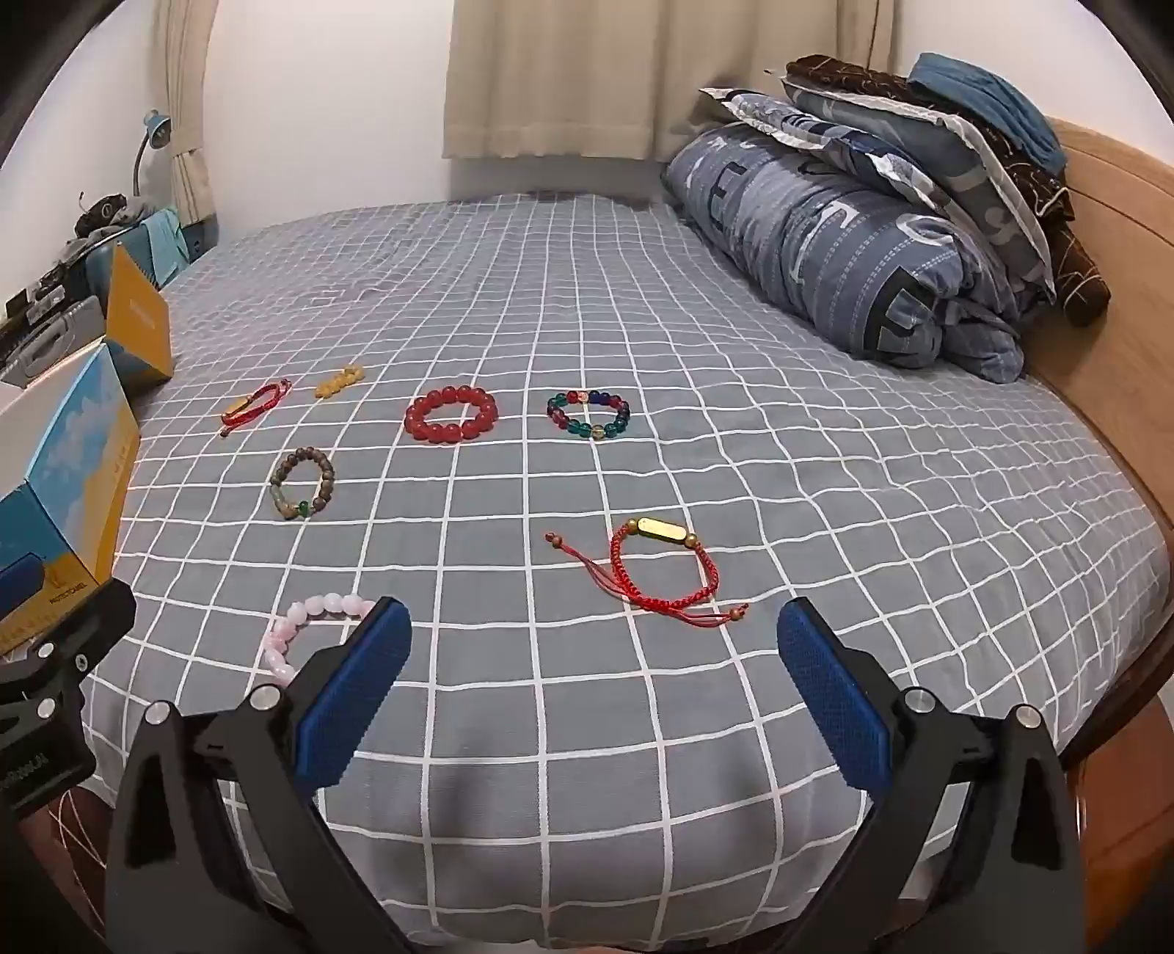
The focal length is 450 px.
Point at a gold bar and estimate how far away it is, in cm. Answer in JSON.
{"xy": [650, 528], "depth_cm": 26.6}
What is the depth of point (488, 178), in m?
1.011
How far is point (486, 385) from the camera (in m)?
0.388
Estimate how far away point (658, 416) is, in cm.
36.2
